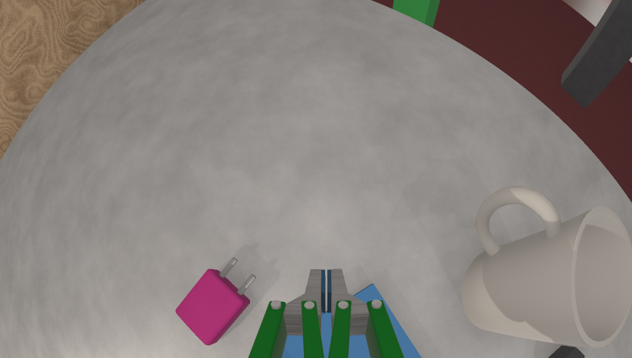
### In this picture, how far from the camera is the spot at pixel (39, 95)?
33.6 cm

### In this picture, how far from the camera is the spot at pixel (431, 172)?
20.4 cm

### In this picture, how far from the camera is the plug seen at (214, 304)?
15.8 cm

### In this picture, how far from the camera is the mug seen at (544, 275)?
8.1 cm

### In this picture, how far from the camera is the spot at pixel (393, 233)?
18.8 cm

### In this picture, how far from the camera is the spot at pixel (450, 147)?
21.2 cm

